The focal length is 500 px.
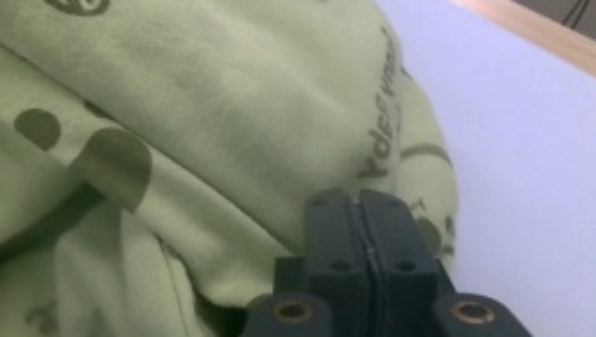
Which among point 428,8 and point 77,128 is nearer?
point 77,128

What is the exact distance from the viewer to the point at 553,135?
0.866 feet

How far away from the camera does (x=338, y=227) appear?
8.9cm

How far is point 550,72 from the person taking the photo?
0.31 meters

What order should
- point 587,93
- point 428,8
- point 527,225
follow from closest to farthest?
point 527,225, point 587,93, point 428,8

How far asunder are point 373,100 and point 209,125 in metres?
0.05

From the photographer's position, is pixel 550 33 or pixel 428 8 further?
pixel 550 33

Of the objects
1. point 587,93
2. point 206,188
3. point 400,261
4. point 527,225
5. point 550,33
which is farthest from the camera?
point 550,33

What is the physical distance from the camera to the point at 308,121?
112mm

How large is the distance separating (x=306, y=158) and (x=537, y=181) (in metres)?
0.17

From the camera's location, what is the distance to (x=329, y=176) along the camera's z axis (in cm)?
11.2

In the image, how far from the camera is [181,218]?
98 millimetres

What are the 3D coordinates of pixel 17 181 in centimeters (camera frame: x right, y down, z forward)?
(-6.1, 0.3, 10.9)

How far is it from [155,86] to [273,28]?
0.163 feet

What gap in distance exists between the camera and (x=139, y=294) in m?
0.10

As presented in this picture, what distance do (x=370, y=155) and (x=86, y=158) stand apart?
0.202 ft

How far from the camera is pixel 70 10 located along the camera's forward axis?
9.2cm

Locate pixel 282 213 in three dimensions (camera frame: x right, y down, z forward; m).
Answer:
(-0.003, 0.010, 0.108)

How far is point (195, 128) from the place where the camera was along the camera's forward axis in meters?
0.10

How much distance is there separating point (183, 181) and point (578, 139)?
239 millimetres

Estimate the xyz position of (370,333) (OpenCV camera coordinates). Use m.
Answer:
(0.012, 0.027, 0.079)

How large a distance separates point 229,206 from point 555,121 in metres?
0.23

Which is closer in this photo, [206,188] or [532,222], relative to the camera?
[206,188]
